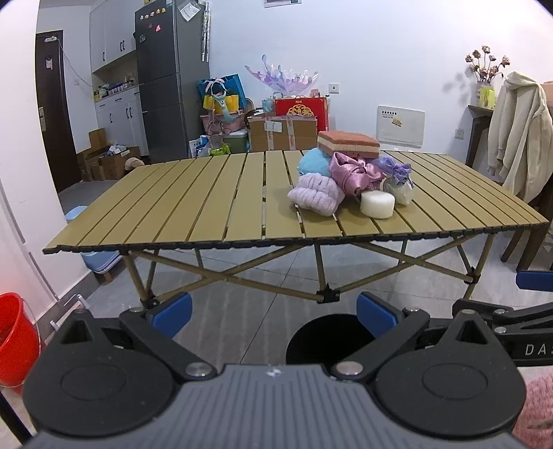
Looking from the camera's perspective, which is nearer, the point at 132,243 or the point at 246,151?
the point at 132,243

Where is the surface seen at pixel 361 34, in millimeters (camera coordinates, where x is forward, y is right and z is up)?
(1653, 746, 1696)

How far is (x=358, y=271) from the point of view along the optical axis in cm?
104.7

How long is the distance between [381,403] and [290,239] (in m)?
0.331

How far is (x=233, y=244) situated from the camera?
37.9 cm

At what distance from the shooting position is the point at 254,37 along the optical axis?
1951 mm

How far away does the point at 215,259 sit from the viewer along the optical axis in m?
1.172

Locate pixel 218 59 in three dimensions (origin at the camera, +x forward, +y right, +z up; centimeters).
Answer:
(216.0, -57.6, 174.4)

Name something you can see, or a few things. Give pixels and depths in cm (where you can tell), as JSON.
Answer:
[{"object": "white round sponge", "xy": [377, 204], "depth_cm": 40.4}, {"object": "black bin", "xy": [328, 342], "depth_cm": 55.6}, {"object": "brown layered sponge", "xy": [348, 143], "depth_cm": 41.6}, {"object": "blue ball", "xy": [313, 162], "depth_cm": 45.1}, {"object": "fridge", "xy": [173, 79], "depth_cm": 186.3}, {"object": "red bucket", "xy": [14, 335]}]

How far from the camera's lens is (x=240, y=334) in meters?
0.808

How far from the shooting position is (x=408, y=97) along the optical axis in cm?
181.5

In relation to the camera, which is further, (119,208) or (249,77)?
(249,77)

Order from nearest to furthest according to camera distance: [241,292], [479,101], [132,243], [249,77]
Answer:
[132,243]
[241,292]
[479,101]
[249,77]

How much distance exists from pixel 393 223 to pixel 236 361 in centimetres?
60.5

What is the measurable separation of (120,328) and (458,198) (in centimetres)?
63.1

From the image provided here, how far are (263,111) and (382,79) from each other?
3.610 feet

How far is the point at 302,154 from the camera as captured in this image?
0.793 metres

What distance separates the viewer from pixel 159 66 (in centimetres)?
182.3
